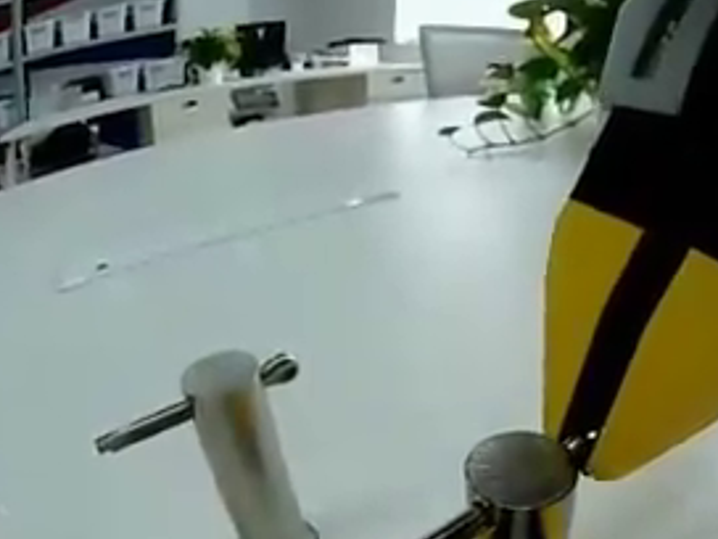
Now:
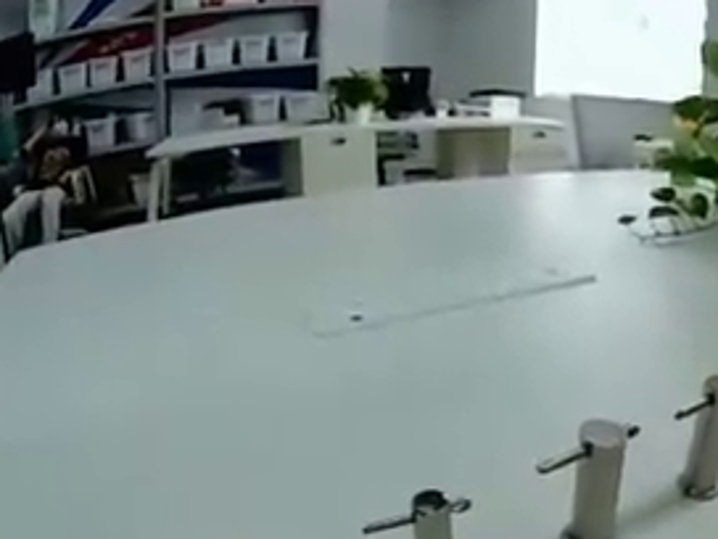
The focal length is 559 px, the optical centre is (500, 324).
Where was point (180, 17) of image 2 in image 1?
out of view
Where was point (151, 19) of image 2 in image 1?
[9, 1]
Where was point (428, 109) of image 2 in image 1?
[285, 64]
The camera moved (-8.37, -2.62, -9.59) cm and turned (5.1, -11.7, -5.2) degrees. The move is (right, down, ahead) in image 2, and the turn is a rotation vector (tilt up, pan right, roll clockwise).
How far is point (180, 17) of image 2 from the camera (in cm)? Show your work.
Same point in image 1: out of view, so can't triangulate
Estimated depth: about 401.9 cm
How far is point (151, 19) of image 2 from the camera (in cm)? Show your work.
Same point in image 1: (9, 1)
Lens distortion: too large to triangulate
Estimated depth: about 387.2 cm
